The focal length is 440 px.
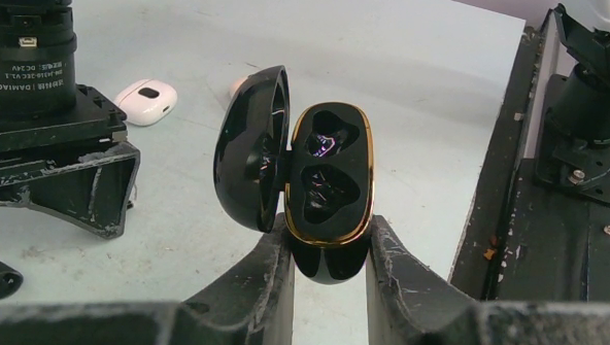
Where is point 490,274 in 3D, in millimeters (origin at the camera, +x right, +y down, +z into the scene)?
(140, 77, 322)

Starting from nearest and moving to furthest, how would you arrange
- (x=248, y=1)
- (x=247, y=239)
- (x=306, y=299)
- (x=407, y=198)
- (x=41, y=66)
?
(x=41, y=66), (x=306, y=299), (x=247, y=239), (x=407, y=198), (x=248, y=1)

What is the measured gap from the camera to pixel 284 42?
1.771 feet

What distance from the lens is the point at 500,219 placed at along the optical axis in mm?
368

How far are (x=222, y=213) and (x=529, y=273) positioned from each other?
23.4 cm

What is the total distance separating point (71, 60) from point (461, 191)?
0.298 metres

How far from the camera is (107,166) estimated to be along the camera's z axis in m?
0.281

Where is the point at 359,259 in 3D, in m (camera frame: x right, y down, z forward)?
(0.014, 0.023, 0.116)

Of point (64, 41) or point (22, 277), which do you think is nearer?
point (64, 41)

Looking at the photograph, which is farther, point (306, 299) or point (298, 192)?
point (306, 299)

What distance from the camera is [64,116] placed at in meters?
0.249

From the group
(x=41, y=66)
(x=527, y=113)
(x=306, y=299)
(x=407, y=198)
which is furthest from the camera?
(x=527, y=113)

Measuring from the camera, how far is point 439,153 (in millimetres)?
407

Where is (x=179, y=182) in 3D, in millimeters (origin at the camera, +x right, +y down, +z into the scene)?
(-100, 8, 368)

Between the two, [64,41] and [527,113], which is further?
[527,113]

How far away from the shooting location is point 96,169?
0.276 metres

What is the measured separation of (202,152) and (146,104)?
6.9 centimetres

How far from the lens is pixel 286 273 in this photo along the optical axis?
104 millimetres

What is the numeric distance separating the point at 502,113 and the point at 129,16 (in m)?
0.464

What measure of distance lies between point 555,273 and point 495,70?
0.953 feet

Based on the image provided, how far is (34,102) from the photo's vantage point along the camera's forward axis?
0.236m

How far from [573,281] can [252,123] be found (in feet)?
0.984

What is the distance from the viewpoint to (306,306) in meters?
0.293
